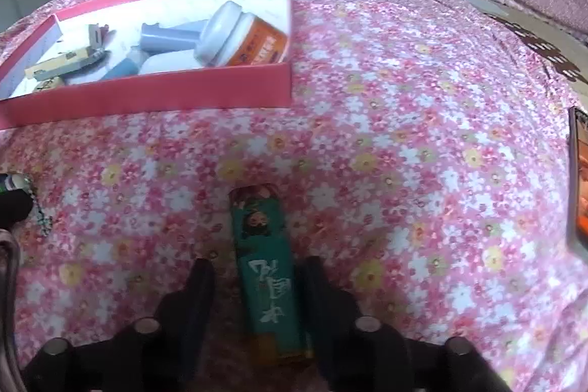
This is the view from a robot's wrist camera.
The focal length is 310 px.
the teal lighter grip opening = 2.2 cm
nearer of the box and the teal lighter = the teal lighter
